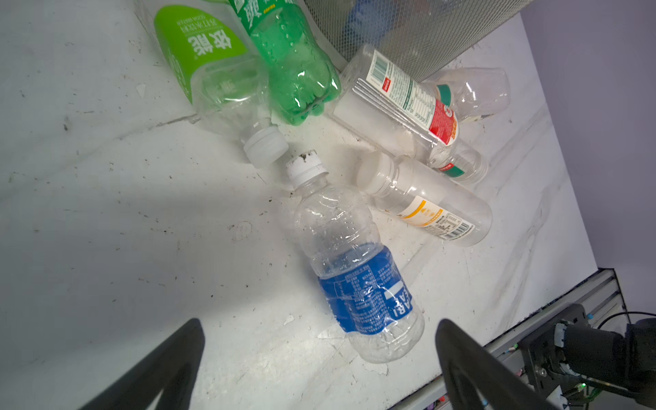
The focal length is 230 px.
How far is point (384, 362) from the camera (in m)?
0.172
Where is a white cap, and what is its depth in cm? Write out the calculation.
Pixel: (306, 167)
Opposite edges: (288, 176), (320, 159)
Apparent size = √((320 - 288)² + (176 - 159)²) = 36 px
Physical size ≈ 2.9 cm
Depth = focal length × physical size / apparent size = 230 × 2.9 / 36 = 18.5 cm
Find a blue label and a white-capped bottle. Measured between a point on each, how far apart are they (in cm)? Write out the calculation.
Blue label: pixel (367, 295), depth ≈ 16.6 cm
White-capped bottle: pixel (379, 318), depth ≈ 16.7 cm
Gap across the image ≈ 1.8 cm
Depth gap = 16.7 - 16.6 = 0.1 cm
Total distance = √(gap across the image² + depth gap²) = √(1.8² + 0.1²) = 1.8 cm
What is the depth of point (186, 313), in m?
0.167
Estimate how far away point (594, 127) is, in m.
0.518
